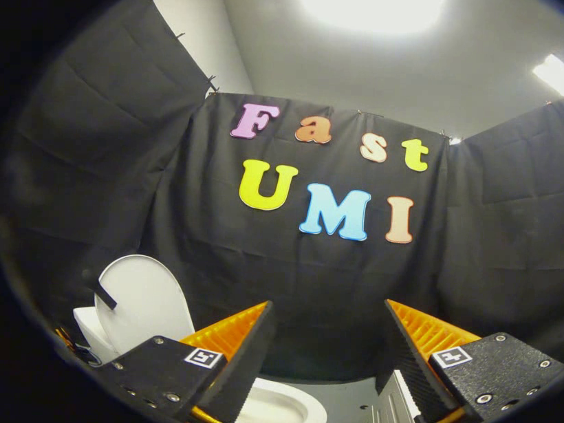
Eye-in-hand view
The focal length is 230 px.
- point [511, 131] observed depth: 2.3 feet.
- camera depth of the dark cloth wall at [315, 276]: 3.7 feet.
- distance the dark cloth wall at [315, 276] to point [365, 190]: 2.0 feet.
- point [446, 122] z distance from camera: 7.2 feet.
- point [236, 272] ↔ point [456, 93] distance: 9.8 feet.
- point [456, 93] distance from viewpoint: 5.5 feet.
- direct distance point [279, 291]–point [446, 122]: 10.0 feet.
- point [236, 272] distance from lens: 3.8 feet.
